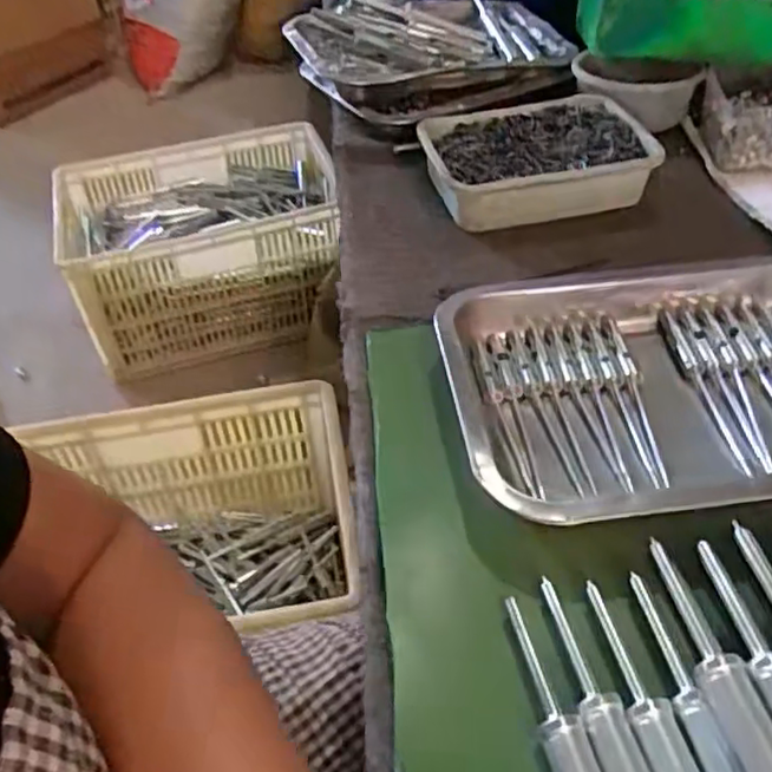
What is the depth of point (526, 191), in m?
0.628
